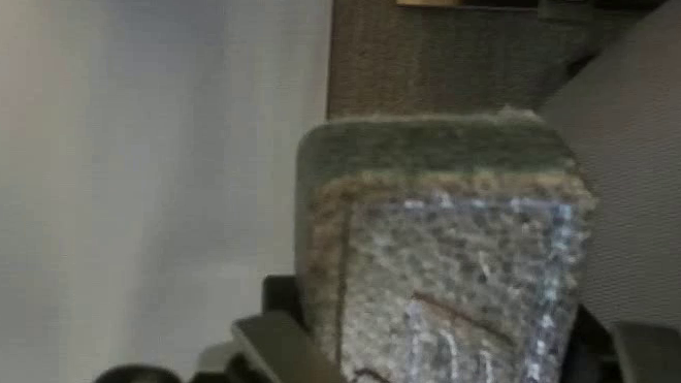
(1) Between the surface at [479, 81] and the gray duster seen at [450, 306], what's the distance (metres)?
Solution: ~0.984 m
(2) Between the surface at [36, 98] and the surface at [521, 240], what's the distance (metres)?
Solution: ~0.390 m
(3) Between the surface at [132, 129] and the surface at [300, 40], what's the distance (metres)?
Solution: ~0.440 m
